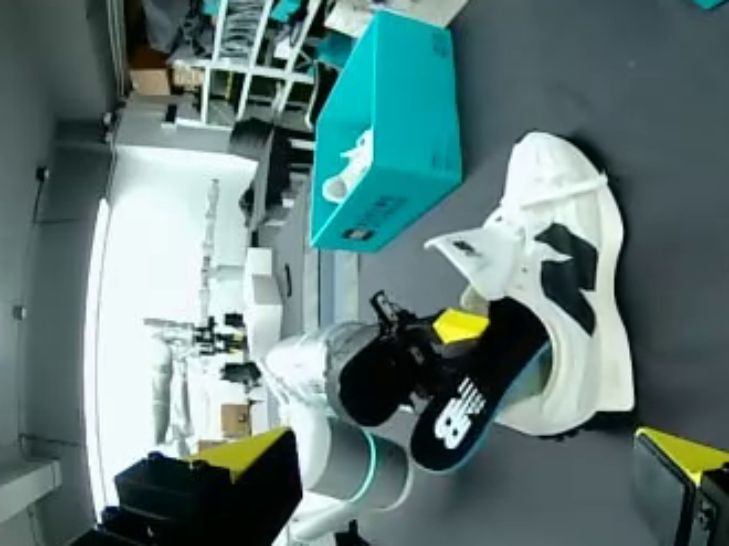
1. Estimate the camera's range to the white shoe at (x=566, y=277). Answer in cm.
35.2cm
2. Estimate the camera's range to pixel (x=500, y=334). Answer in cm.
34.6cm
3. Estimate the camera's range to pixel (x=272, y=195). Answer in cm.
377.5cm
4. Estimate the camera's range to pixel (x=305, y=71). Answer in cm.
415.4cm
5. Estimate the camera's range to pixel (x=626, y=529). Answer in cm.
32.1cm
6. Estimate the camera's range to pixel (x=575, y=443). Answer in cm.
39.8cm
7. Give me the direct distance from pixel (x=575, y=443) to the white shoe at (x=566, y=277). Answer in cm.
17.6cm
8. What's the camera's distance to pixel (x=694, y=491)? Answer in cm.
6.1cm
